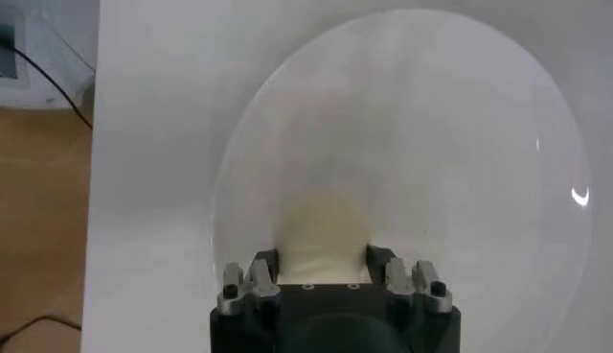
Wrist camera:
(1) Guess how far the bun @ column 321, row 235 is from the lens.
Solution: 24.1 cm or so.
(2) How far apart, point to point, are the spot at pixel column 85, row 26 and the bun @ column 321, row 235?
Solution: Approximately 70.5 cm.
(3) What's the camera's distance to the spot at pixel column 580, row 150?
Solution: The spot at pixel column 580, row 150 sits about 25.5 cm away.
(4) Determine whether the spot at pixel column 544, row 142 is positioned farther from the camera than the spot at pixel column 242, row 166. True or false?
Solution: True.
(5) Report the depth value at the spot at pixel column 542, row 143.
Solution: It's about 25.8 cm away.
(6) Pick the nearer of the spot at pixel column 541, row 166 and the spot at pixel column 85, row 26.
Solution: Looks like the spot at pixel column 541, row 166.
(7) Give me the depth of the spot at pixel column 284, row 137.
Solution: Estimated at 22.3 cm.
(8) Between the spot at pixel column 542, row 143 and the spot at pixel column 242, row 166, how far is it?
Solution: 24.3 cm
